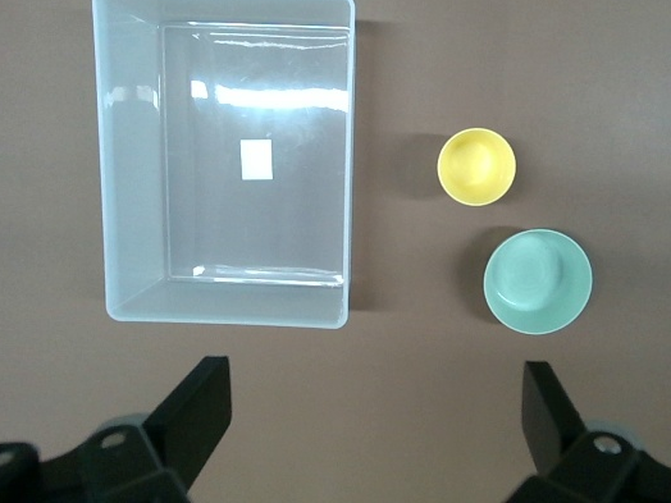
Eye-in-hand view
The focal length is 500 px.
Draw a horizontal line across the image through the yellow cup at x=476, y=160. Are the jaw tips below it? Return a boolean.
True.
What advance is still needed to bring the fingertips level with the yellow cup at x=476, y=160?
About 0.408 metres, forward only.
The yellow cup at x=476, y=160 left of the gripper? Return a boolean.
False
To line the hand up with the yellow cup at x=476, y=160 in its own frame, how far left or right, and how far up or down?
Move the gripper 0.087 metres to the right and 0.073 metres up.
